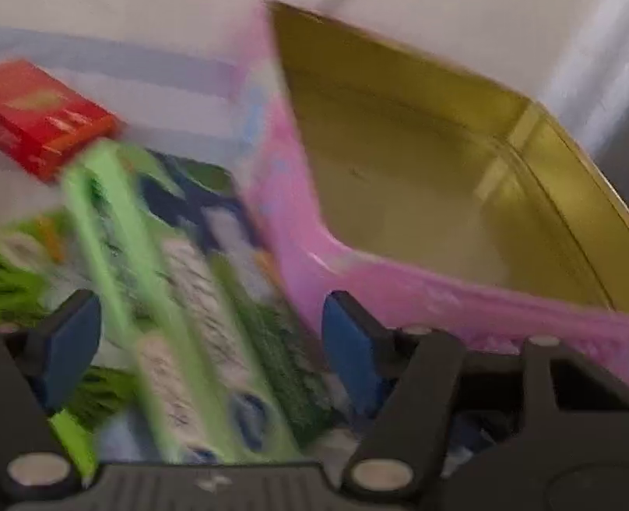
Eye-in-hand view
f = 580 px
the camera and pixel (623, 135) more than 1100 millimetres apart? Answer yes or no.
No
the camera and pixel (436, 179) more than 620 millimetres apart? Answer yes or no.
No
the camera and pixel (142, 77) more than 250 millimetres apart? Answer yes or no.
Yes
